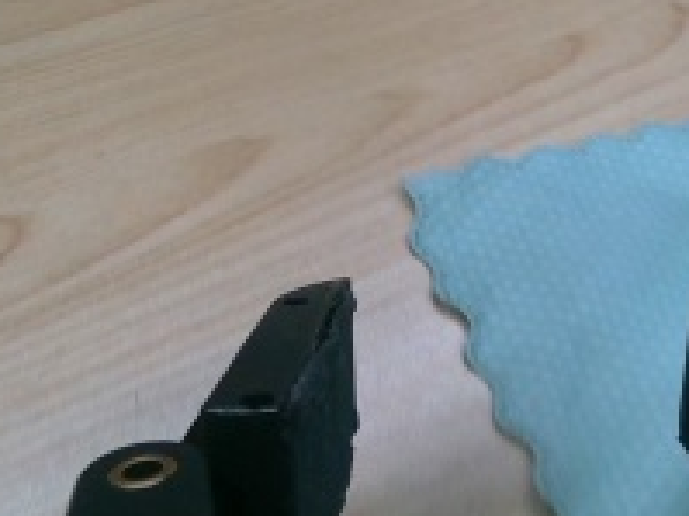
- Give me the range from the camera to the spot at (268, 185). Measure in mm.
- Approximately 163mm
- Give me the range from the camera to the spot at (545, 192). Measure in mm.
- Approximately 161mm
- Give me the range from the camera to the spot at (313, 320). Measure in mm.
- Approximately 90mm
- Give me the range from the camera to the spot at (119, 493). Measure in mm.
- Approximately 66mm
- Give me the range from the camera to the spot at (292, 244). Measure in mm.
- Approximately 155mm
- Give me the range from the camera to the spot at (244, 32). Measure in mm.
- Approximately 187mm
